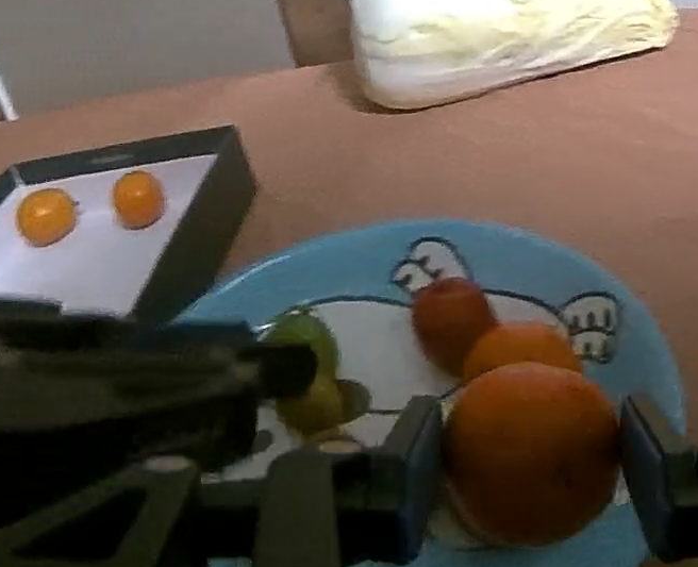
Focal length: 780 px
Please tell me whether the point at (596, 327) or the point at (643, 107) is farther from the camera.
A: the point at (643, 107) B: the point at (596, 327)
A: the point at (643, 107)

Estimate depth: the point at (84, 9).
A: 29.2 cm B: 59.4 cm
B: 59.4 cm

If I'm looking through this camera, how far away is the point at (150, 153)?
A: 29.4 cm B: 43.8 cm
B: 43.8 cm

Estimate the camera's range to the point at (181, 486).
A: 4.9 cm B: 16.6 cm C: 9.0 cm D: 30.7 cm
C: 9.0 cm

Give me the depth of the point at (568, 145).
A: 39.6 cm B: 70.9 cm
A: 39.6 cm

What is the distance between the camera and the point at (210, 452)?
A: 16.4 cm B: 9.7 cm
A: 16.4 cm

